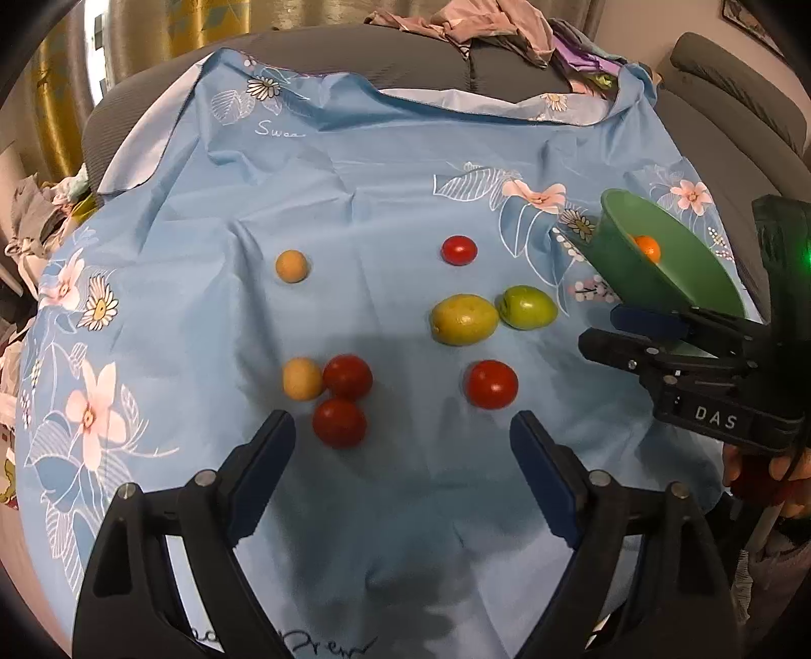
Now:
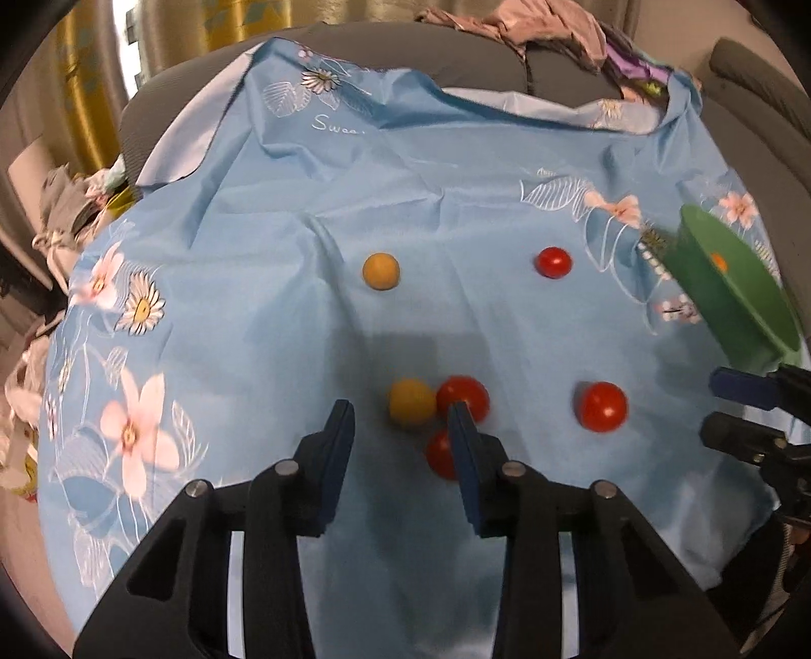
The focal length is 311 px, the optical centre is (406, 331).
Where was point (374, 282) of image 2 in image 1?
[284, 276]
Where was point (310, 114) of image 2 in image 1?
[254, 120]
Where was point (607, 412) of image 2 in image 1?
[494, 388]
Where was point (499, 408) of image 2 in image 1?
[385, 385]
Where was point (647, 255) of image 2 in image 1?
[561, 238]
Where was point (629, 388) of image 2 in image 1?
[531, 367]
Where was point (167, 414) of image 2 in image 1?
[117, 397]
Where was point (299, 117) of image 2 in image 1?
[243, 124]
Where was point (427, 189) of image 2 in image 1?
[341, 189]
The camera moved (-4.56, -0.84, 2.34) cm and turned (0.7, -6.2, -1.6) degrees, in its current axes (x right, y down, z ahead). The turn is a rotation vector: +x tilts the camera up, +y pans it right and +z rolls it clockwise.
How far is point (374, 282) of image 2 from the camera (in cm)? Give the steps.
Same point in image 1: (284, 276)
Lens distortion: too large to triangulate
Depth ≈ 20.8 cm
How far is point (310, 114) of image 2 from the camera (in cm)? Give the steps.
Same point in image 1: (254, 120)
Lens distortion: too large to triangulate
Depth ≈ 36.6 cm
